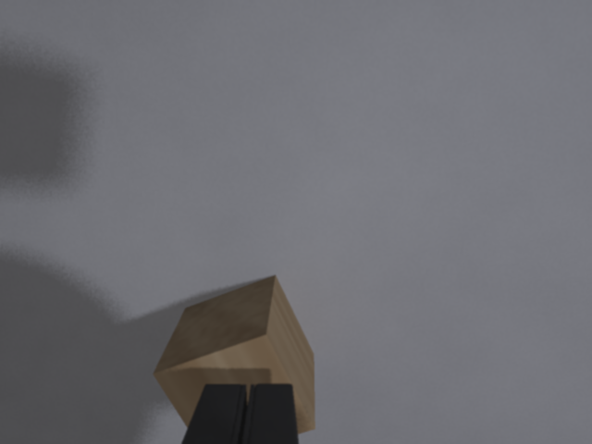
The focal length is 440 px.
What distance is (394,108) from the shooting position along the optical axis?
10.4cm

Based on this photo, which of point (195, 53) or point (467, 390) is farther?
point (467, 390)

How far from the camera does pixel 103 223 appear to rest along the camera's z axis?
116 millimetres

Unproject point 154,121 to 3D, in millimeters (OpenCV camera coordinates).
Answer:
(-34, -24, 107)

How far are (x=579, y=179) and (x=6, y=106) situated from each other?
0.459 feet

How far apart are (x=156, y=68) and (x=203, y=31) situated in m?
0.01

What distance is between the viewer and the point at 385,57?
0.10m

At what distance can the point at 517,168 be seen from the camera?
0.11 meters

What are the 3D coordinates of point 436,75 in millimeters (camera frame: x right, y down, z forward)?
(32, -33, 101)

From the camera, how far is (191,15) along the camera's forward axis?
9.8cm

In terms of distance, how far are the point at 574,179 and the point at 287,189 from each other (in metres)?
0.07

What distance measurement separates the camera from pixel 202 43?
0.329 feet

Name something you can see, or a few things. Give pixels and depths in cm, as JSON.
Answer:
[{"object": "cube", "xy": [240, 350], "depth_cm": 9.6}]

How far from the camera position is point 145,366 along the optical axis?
0.433 ft

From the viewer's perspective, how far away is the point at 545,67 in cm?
10.0

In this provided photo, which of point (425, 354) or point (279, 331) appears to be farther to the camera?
point (425, 354)

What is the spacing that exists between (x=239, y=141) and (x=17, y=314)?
8.3 cm
